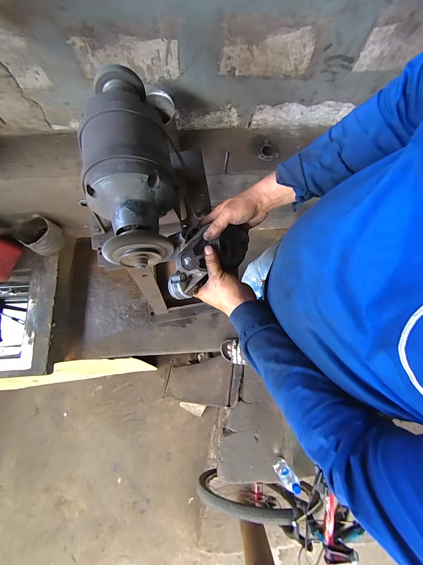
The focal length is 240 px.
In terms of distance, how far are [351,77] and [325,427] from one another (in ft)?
3.398

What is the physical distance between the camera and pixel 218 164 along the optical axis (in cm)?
93.2

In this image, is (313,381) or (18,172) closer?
(313,381)

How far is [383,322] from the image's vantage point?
0.618 ft

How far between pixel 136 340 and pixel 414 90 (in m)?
1.300

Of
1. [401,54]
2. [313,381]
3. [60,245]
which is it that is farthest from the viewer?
[60,245]

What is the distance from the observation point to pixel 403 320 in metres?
0.168

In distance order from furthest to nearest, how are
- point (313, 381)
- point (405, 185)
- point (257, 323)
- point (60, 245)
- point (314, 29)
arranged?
point (60, 245) > point (314, 29) > point (257, 323) > point (313, 381) > point (405, 185)

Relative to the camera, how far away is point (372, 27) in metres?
0.662

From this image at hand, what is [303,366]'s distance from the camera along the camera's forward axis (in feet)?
1.055

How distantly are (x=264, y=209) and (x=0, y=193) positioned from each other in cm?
115.4

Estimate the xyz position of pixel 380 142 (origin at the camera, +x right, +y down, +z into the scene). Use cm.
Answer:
(22.6, -18.7, 32.0)

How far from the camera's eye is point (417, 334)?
15.6 centimetres

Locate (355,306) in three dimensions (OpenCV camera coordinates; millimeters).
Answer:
(130, 22, 217)

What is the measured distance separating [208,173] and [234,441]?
120.6 cm

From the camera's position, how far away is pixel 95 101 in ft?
1.357

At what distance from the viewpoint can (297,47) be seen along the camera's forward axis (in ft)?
2.282

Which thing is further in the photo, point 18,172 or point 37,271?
point 37,271

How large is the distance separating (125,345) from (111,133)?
3.603 feet

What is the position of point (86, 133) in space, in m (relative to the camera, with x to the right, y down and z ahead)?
(-0.212, -0.252, 0.407)

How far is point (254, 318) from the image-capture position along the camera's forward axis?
37.7 centimetres

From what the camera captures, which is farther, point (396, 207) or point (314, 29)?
point (314, 29)

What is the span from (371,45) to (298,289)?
2.943ft
